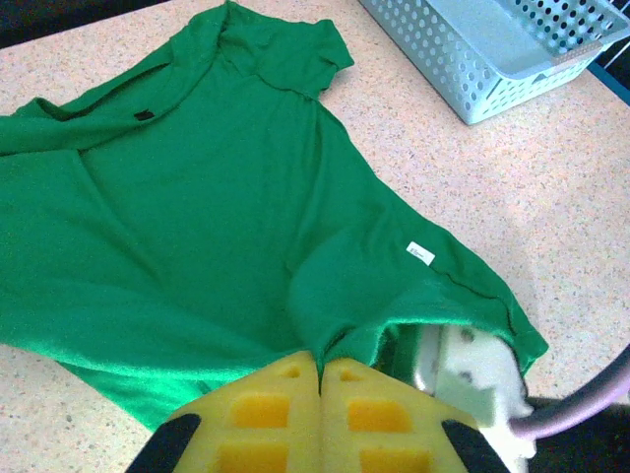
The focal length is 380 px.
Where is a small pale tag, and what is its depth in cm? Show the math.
Position in the image: (414, 248)
Endpoints: (408, 244), (432, 261)
Size in pixels = √((432 − 408)² + (261 − 244)²) = 29 px
True size ≈ 2.6 cm
Depth = focal length × true size ÷ size in pixels = 380 × 2.6 ÷ 29 = 34.1 cm
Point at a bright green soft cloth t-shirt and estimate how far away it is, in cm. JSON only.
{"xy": [200, 231], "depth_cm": 35.1}
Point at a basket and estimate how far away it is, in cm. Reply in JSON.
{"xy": [533, 43], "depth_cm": 51.6}
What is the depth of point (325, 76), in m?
0.44
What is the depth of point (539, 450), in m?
0.17
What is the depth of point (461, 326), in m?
0.16
